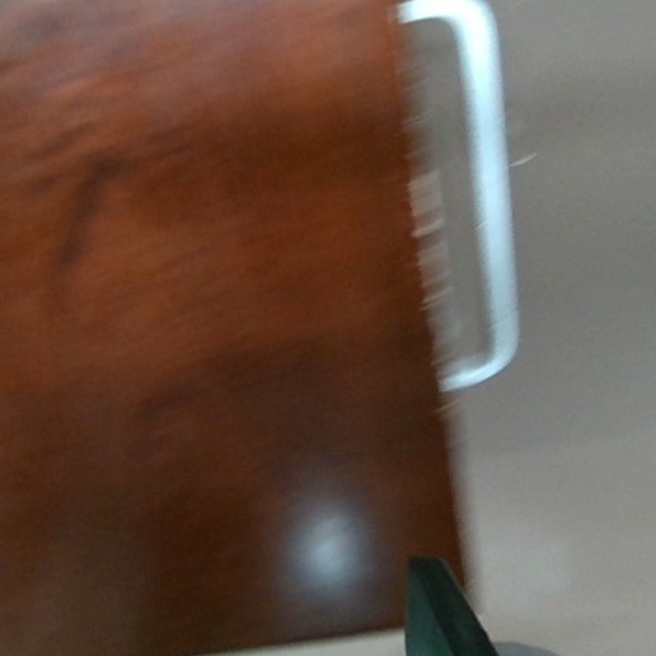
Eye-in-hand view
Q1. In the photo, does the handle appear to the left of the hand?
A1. no

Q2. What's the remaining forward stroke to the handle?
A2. roughly 259 mm

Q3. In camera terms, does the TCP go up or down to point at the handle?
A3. up

